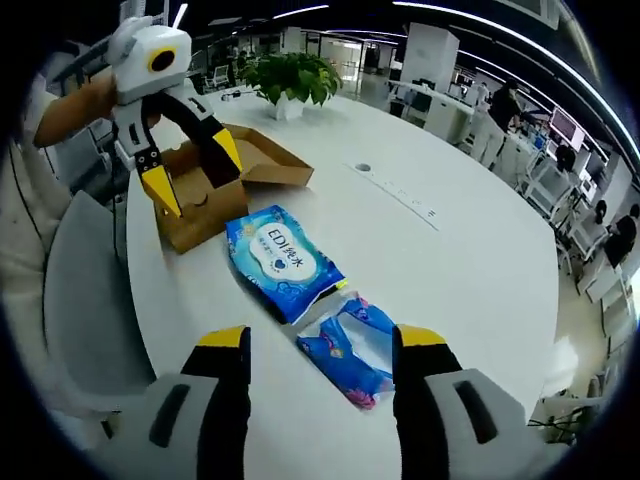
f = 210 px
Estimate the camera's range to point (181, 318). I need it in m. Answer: 0.246 meters
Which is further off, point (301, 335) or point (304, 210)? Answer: point (304, 210)
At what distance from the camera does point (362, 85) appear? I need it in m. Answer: 4.377 meters
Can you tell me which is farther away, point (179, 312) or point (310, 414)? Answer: point (179, 312)
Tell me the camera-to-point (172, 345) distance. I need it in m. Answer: 0.217 meters
